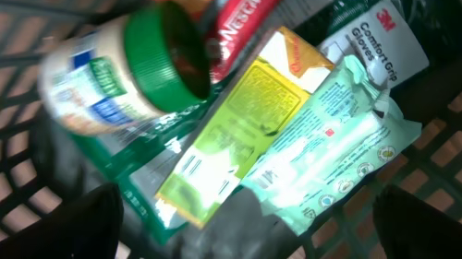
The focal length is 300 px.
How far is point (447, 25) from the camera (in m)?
0.22
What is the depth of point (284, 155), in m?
0.23
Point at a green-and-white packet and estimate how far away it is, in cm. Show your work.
Location: (337, 142)
Opposite edges: (263, 211), (388, 90)
Apparent size = √((388 − 263)² + (211 − 90)²) = 174 px
Real size ≈ 13.4 cm
Depth = focal length × real size ÷ apparent size = 300 × 13.4 ÷ 174 = 23.1 cm
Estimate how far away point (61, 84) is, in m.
0.17
